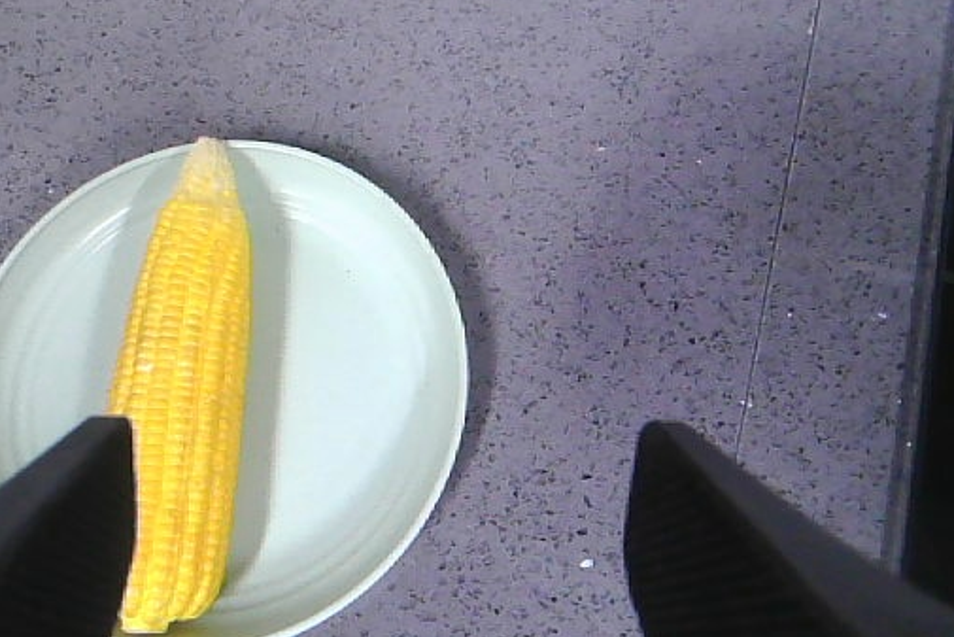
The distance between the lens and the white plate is 36.4 cm.
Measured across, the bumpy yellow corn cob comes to 4.5 cm.
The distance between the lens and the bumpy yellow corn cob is 32.8 cm.
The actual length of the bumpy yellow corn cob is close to 18.2 cm.
